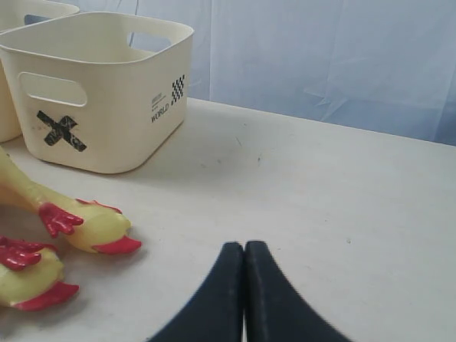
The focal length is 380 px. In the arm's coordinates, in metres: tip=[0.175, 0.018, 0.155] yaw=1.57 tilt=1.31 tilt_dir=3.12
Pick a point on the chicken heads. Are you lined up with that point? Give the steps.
Chicken heads: at (87, 228)
Going straight down, the gripper lands: below the picture
Offset right in the picture ≈ -0.118 m
Offset up in the picture ≈ 0.158 m
Picture right, in the arm's axes = (cos(yaw), sin(yaw)) = (cos(1.57), sin(1.57)) = (0.001, 1.000)
Picture up, in the arm's axes = (-sin(yaw), cos(yaw)) = (-1.000, 0.001)
Move = offset right × picture right + offset up × picture up = -0.118 × (0.001, 1.000) + 0.158 × (-1.000, 0.001) = (-0.158, -0.118) m
Goal = tip + move = (0.175, 0.018) + (-0.158, -0.118) = (0.017, -0.100) m
Distance to move = √((-0.158)² + (-0.118)²) = 0.197 m
Lined up (within 0.02 m)? 0.197 ≥ 0.02, so no
